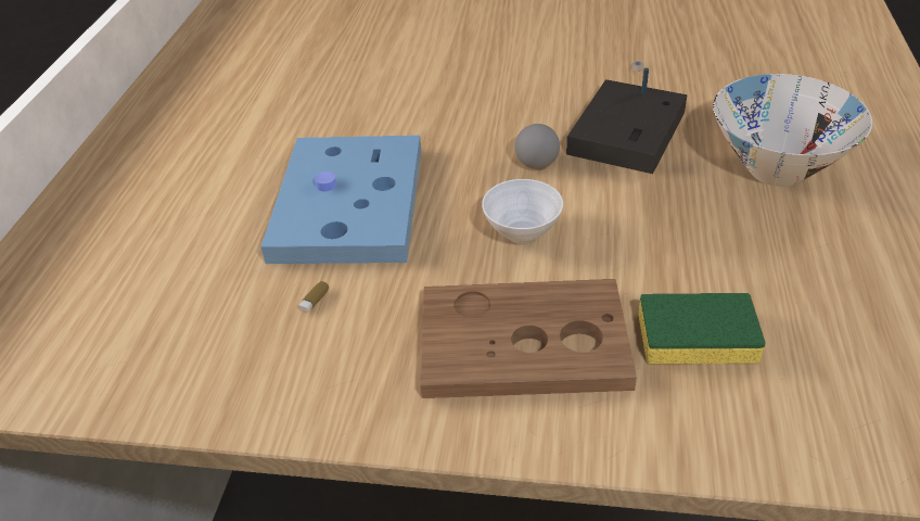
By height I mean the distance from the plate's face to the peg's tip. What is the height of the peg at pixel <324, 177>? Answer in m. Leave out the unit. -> 0.01
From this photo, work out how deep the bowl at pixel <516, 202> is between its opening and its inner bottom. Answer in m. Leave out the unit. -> 0.04
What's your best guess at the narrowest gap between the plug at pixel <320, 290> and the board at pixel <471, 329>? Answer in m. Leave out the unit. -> 0.11
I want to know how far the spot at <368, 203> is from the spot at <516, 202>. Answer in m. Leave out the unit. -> 0.18
